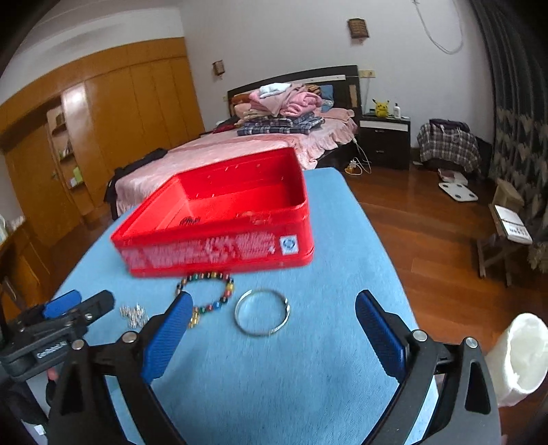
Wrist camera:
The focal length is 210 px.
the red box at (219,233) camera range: 18.7 centimeters
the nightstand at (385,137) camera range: 151.7 centimeters
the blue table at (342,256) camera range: 20.9 centimeters
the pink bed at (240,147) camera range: 106.0 centimeters
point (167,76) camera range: 241.8 centimeters
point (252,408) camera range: 10.5 centimeters
